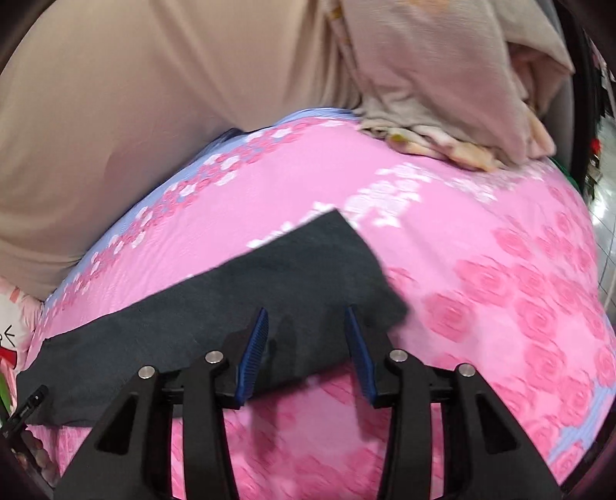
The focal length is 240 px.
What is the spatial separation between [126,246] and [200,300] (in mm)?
299

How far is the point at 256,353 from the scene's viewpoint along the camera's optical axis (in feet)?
0.287

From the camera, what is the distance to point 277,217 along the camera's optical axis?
23.3 centimetres

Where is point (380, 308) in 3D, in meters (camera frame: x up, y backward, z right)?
(-0.035, -0.132, 0.043)

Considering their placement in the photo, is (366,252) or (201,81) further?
(201,81)

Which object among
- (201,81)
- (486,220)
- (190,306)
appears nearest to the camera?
(486,220)

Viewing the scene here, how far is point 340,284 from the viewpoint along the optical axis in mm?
149

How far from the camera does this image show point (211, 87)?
1.106 ft

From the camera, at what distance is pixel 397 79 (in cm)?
26.8

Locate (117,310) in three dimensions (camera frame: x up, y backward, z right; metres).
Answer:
(-0.080, -0.229, -0.249)

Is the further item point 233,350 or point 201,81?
point 201,81

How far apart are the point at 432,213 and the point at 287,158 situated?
0.215 metres

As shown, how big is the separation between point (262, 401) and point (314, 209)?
0.554 feet

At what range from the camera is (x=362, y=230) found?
183mm

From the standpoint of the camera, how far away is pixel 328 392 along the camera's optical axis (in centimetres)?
11.4

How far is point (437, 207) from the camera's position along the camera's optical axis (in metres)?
0.170

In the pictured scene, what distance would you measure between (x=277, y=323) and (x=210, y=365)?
0.078 metres

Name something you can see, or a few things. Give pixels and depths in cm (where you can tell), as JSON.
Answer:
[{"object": "crumpled beige blanket", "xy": [443, 96], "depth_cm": 23.3}, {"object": "tiled floor", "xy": [605, 239]}, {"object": "pants", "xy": [270, 292], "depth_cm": 16.5}]
